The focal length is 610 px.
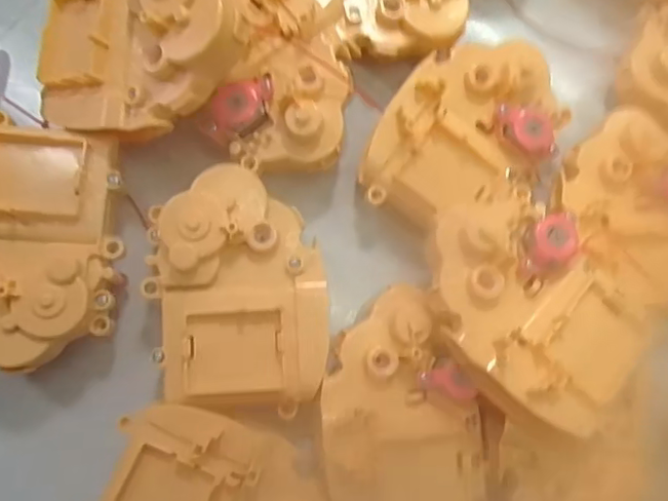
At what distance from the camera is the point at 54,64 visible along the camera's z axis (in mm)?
259

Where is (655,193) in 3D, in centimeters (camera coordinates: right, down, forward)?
(15.0, -2.7, 28.3)

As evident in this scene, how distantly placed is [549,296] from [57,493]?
22.2 cm

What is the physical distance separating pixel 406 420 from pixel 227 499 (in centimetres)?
7.8

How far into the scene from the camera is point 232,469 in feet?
0.797

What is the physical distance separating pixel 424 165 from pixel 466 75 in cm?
4.7

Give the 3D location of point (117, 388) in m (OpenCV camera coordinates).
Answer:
(-0.096, 0.061, 0.274)

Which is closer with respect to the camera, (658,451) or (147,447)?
(147,447)

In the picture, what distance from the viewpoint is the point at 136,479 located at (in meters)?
0.240

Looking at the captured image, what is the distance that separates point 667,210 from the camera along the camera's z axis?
11.15 inches

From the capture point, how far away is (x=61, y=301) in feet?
0.780

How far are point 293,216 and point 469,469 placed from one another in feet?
0.427

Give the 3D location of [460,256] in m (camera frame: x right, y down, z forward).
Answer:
(0.051, 0.002, 0.245)

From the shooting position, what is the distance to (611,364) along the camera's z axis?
9.38 inches

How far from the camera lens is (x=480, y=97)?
0.279m

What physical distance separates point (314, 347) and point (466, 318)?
0.064 meters

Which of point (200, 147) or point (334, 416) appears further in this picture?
point (200, 147)

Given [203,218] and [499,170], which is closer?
[203,218]

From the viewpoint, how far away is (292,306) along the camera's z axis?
0.256m

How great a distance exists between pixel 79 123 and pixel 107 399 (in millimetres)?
119

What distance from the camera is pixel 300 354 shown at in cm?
25.3
